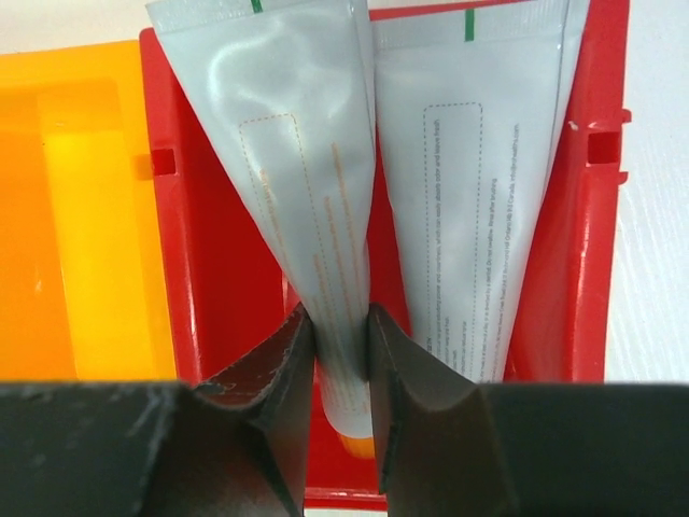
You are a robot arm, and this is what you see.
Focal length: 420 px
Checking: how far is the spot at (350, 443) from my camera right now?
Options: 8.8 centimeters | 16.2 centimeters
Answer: 16.2 centimeters
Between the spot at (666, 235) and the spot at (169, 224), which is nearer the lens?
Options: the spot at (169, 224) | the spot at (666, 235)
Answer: the spot at (169, 224)
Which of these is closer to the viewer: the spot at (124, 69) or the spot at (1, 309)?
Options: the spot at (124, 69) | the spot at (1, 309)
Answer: the spot at (124, 69)
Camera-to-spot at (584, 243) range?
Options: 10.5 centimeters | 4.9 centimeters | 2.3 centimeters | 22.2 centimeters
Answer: 10.5 centimeters
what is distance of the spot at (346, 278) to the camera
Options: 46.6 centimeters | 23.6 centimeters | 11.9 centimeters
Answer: 11.9 centimeters
